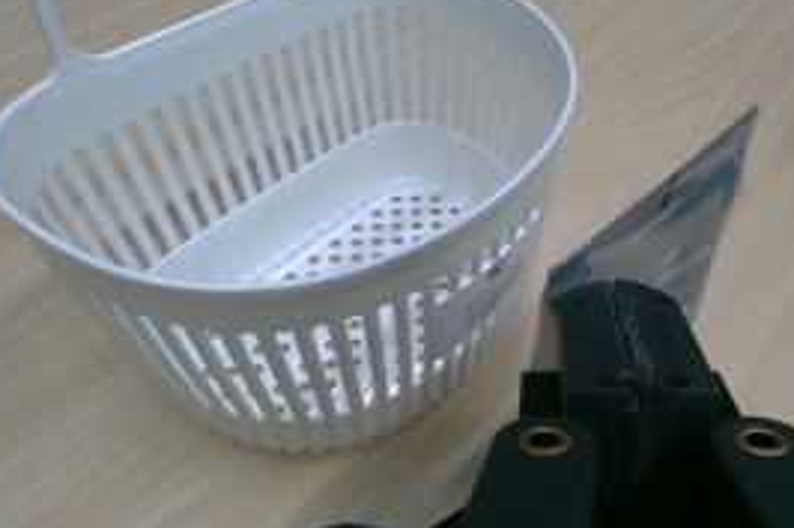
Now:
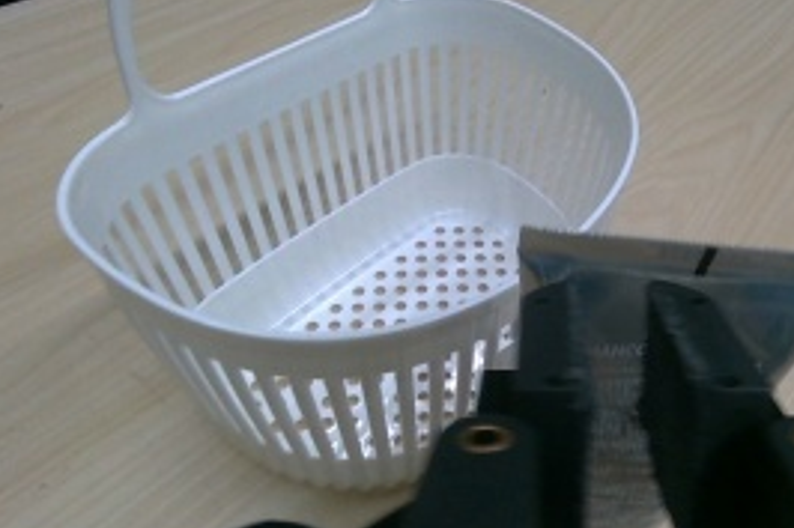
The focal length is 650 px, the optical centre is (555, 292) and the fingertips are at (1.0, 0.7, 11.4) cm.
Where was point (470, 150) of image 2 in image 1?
[423, 117]
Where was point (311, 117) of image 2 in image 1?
[254, 82]
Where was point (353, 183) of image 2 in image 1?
[304, 151]
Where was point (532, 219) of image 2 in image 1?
[487, 184]
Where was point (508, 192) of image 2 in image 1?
[464, 159]
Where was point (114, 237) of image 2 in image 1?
[45, 200]
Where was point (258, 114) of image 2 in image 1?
[195, 77]
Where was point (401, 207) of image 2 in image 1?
[356, 175]
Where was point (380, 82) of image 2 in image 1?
[325, 45]
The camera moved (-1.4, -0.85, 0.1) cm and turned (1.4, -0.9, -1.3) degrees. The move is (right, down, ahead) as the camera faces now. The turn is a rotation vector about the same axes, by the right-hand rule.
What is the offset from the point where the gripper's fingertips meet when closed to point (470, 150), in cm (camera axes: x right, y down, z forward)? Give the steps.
Same point in image 1: (423, 117)
Lens distortion: small
Corrected for the turn = (423, 117) rotated by (-1.4, 0.9, 1.3) degrees = (438, 132)
Parallax in x = 438 − 470 = -32 px
Pixels from centre = 438 − 555 = -117 px
Depth = (focal length × move right − pixels from centre × move ahead) ÷ parallax = (650 × (-1.4) − (-117) × 0.1) ÷ (-32) = (-910 − (-11.7)) ÷ (-32) = -898.3 ÷ (-32) = 28.1 cm
Right of the camera = (x − centre x) × depth ÷ focal length = (470 − 555) × 28.1 ÷ 650 = -3.7 cm
Down from the camera = (y − centre y) × depth ÷ focal length = (150 − 292) × 28.1 ÷ 650 = -6.1 cm
Offset = (right, down, depth) − fingertips = (-3.7, -6.1, 28.1) − (1.0, 0.7, 11.4) = (-4.7, -6.8, 16.7) cm
Would the fingertips close on that exact spot? no
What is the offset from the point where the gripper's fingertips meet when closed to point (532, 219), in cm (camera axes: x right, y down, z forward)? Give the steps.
Same point in image 1: (487, 184)
Lens distortion: small
Corrected for the turn = (487, 184) rotated by (-1.4, 0.9, 1.3) degrees = (500, 199)
Parallax in x = 500 − 532 = -32 px
Pixels from centre = 500 − 555 = -55 px
Depth = (focal length × move right − pixels from centre × move ahead) ÷ parallax = (650 × (-1.4) − (-55) × 0.1) ÷ (-32) = (-910 − (-5.5)) ÷ (-32) = -904.5 ÷ (-32) = 28.3 cm
Right of the camera = (x − centre x) × depth ÷ focal length = (532 − 555) × 28.3 ÷ 650 = -1.0 cm
Down from the camera = (y − centre y) × depth ÷ focal length = (219 − 292) × 28.3 ÷ 650 = -3.2 cm
Offset = (right, down, depth) − fingertips = (-1.0, -3.2, 28.3) − (1.0, 0.7, 11.4) = (-2.0, -3.9, 16.9) cm
Would the fingertips close on that exact spot? no
